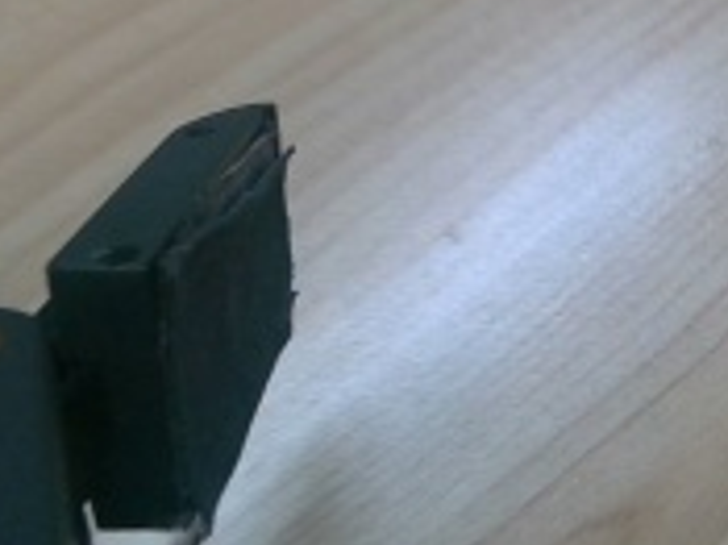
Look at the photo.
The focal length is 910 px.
Which is at less depth: the point at (64, 14) or the point at (613, 393)?
The point at (613, 393).
Depth of the point at (492, 334) from the viewer?
15.2 cm.
Could you estimate how far the point at (339, 459) is from the camera?
14.4 cm.
